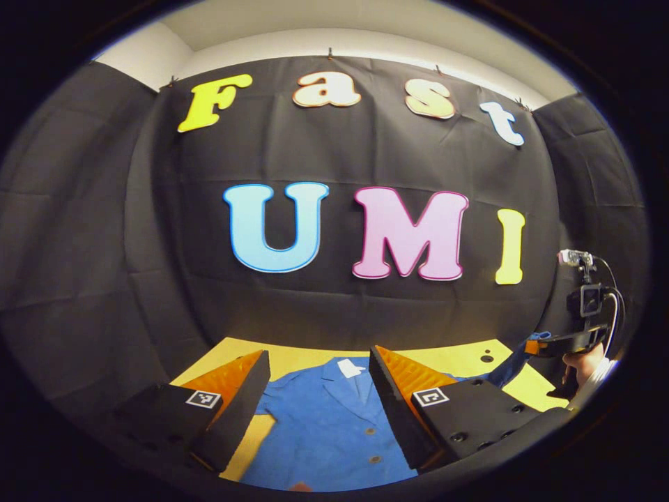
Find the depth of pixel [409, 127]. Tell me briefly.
About 62.8 cm.
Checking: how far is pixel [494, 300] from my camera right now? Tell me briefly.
About 67.9 cm from the camera.
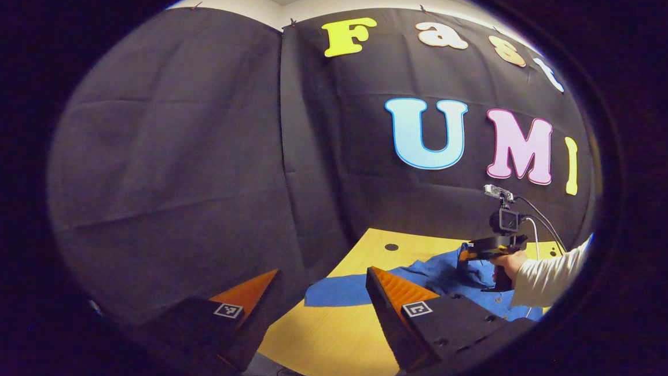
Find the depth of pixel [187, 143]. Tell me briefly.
About 47.2 cm.
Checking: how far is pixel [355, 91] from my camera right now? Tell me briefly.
About 71.1 cm from the camera.
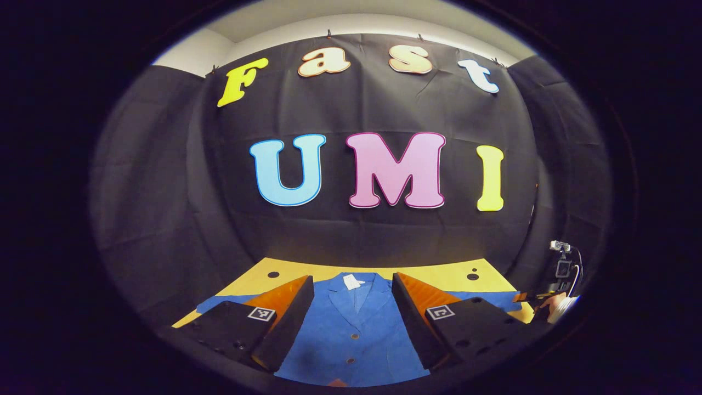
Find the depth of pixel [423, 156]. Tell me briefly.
About 58.5 cm.
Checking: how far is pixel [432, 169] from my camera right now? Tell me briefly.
About 58.9 cm from the camera.
